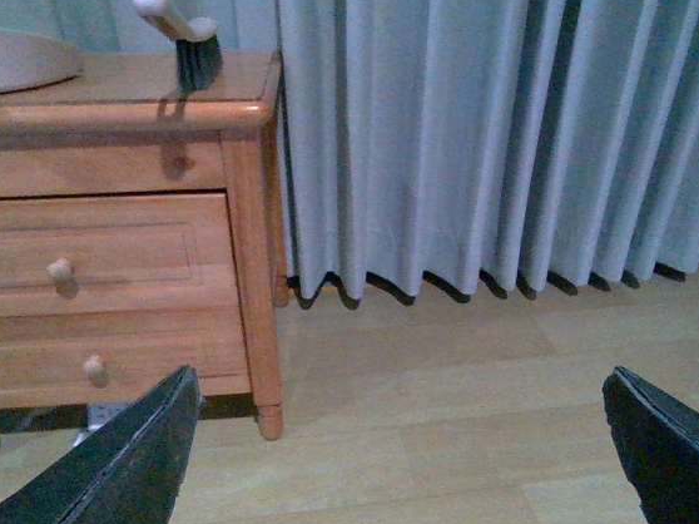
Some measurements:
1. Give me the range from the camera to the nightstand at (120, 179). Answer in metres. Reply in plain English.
The range from the camera to the nightstand at (120, 179) is 0.524m.
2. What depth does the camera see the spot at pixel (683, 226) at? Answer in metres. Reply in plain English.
In camera coordinates, the spot at pixel (683, 226) has a depth of 0.938m.
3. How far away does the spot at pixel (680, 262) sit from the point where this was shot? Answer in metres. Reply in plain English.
The depth of the spot at pixel (680, 262) is 0.960m.
